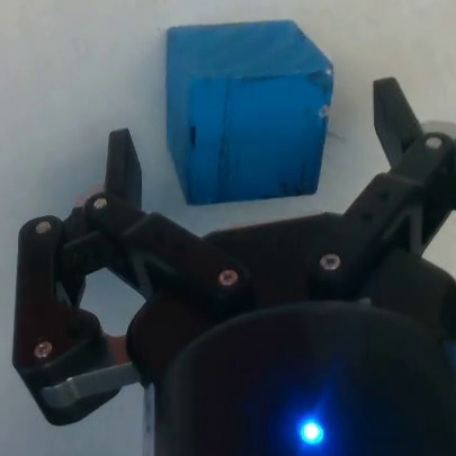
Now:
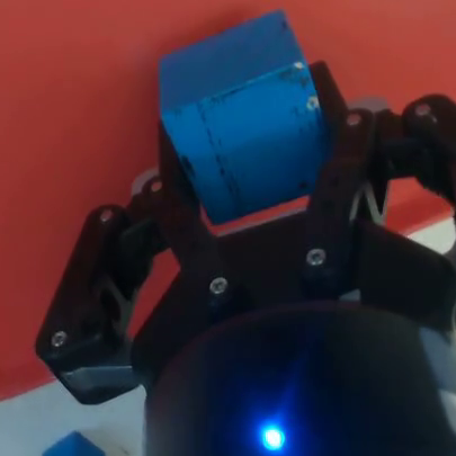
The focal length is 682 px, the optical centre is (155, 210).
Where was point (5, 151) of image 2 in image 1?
out of view
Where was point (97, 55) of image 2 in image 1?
out of view
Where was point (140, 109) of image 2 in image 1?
out of view
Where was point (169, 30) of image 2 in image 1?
out of view
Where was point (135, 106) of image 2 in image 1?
out of view
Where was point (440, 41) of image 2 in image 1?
out of view
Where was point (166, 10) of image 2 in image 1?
out of view
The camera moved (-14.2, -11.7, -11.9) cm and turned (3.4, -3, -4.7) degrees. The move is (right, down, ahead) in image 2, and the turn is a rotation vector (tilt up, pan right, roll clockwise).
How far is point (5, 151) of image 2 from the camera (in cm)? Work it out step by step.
Match in image 1: out of view, so can't triangulate
Estimated depth ~ 31.1 cm
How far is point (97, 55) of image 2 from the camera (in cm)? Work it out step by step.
Match in image 1: out of view, so can't triangulate
Estimated depth ~ 28.9 cm
